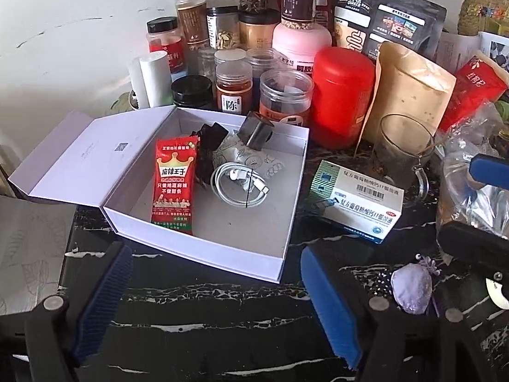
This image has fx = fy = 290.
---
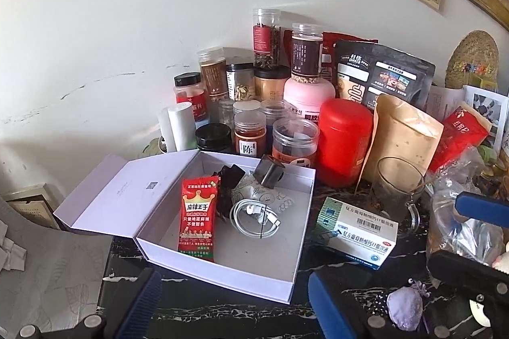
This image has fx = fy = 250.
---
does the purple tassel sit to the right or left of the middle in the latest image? Right.
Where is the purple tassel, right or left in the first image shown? Right.
